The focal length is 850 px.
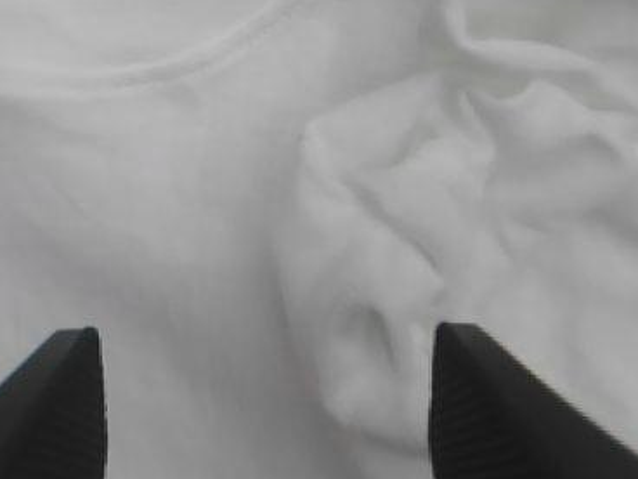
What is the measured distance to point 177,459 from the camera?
0.695 ft

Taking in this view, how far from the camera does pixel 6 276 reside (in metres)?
0.21

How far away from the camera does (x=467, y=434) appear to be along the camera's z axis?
0.11m

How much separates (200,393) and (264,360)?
0.061 ft

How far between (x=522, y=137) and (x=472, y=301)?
0.04 m

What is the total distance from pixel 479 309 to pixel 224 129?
0.221 feet

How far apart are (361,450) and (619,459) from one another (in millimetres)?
119

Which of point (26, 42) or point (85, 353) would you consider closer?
point (85, 353)

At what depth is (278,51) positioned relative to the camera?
0.18 metres

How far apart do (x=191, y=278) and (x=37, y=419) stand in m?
0.11

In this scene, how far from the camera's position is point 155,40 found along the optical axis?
0.614 feet

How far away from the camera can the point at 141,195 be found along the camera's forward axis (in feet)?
0.65

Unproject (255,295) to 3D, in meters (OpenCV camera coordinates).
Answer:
(-0.015, 0.013, 0.198)

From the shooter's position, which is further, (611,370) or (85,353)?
(611,370)

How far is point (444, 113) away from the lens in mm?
179

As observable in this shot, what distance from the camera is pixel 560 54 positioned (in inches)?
6.73

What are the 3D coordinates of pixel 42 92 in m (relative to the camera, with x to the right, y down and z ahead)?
(-0.065, -0.034, 0.196)

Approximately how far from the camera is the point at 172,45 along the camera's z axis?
0.19 metres

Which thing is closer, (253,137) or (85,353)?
(85,353)

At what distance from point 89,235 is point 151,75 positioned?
1.66 inches

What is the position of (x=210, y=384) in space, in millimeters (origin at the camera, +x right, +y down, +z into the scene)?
(-26, 34, 205)
